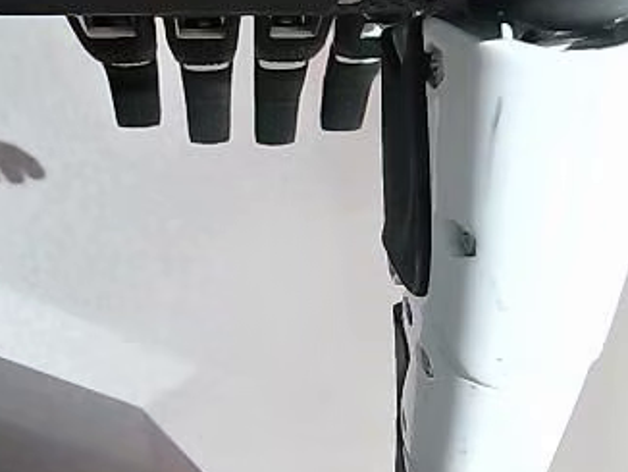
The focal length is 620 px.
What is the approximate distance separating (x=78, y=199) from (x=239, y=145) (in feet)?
0.633

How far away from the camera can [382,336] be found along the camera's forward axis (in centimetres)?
83.3

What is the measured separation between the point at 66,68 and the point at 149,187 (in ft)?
0.463

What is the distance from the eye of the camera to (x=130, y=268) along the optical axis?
1.996 feet

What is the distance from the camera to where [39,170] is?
549mm

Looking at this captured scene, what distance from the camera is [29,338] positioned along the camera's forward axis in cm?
55.0

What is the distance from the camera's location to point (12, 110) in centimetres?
53.2

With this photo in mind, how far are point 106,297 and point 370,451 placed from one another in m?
0.411

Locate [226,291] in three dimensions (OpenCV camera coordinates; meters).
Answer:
(-0.096, 0.060, 0.680)

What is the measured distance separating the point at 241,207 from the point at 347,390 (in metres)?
0.271

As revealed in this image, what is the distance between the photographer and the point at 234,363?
68.8 centimetres

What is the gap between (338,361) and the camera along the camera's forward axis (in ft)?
2.578

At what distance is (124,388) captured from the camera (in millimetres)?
608

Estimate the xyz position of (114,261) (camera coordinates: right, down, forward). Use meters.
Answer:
(-0.195, 0.025, 0.598)

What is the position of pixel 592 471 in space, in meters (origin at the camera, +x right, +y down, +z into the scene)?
(0.475, 0.401, 1.177)

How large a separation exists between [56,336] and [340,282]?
0.349m

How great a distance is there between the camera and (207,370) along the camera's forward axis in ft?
2.191

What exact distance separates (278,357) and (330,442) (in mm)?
134
